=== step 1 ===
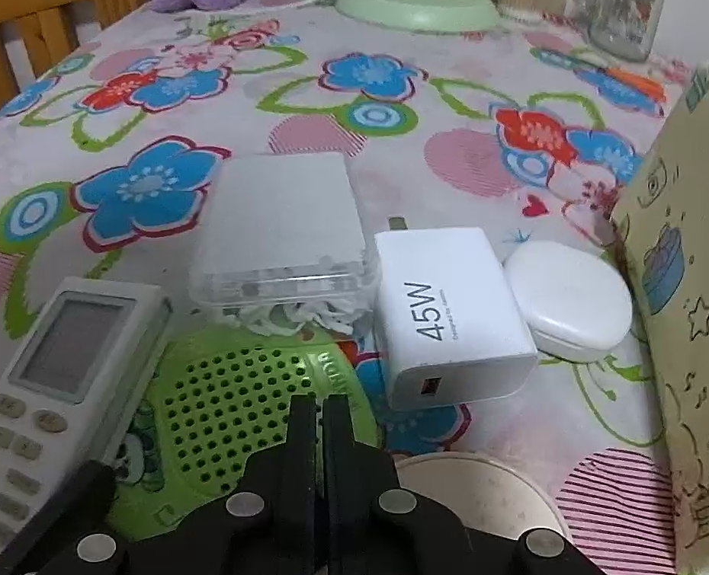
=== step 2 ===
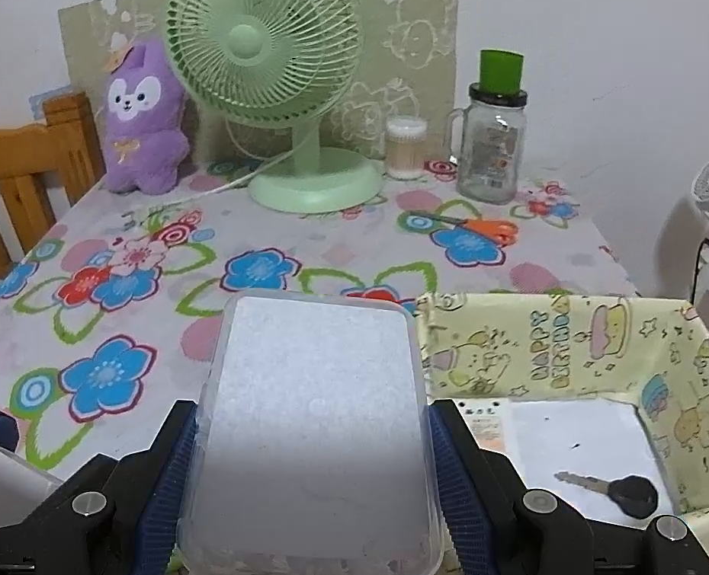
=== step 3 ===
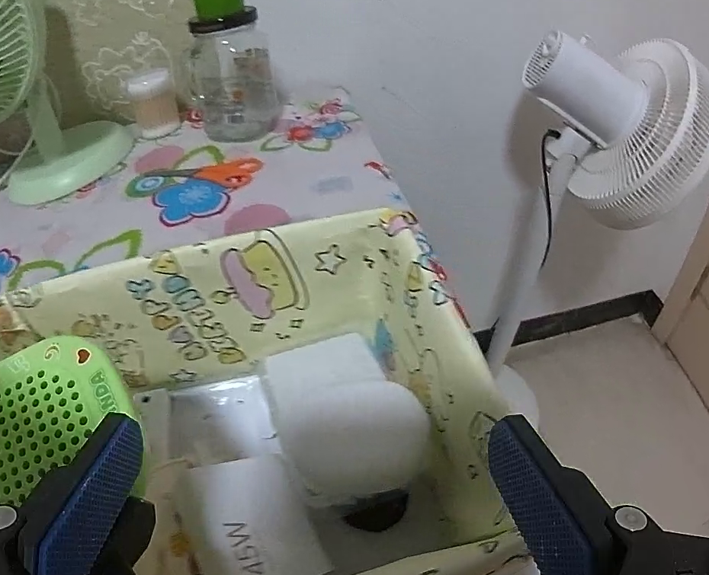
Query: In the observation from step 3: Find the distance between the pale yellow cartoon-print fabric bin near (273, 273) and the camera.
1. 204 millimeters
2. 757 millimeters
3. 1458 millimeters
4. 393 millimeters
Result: 1.
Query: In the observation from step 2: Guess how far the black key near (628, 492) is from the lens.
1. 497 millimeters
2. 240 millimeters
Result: 2.
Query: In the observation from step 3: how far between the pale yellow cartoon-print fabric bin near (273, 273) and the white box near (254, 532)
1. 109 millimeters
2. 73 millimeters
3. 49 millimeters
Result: 1.
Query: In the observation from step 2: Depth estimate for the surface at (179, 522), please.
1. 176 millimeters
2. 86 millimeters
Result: 2.
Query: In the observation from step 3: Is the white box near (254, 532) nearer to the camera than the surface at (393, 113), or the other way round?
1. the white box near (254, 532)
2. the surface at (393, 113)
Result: 1.
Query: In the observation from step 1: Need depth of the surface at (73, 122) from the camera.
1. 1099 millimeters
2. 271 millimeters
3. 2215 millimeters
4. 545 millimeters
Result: 2.
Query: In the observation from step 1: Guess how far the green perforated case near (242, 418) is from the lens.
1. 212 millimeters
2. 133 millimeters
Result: 2.
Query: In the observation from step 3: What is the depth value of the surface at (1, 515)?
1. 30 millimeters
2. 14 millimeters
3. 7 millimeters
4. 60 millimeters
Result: 4.
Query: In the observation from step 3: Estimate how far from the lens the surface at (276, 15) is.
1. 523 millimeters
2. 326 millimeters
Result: 1.
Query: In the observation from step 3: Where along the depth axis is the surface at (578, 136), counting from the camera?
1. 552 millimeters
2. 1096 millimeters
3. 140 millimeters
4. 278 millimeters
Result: 1.
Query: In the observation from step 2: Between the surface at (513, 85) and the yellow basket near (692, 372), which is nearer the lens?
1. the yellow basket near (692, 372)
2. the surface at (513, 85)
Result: 1.
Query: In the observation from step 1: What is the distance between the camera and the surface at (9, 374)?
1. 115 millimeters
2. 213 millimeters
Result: 1.
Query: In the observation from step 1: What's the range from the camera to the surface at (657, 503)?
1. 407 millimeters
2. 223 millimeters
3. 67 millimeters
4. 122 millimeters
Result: 4.
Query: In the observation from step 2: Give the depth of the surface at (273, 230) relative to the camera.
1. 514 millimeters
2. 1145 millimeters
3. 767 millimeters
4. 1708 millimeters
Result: 1.
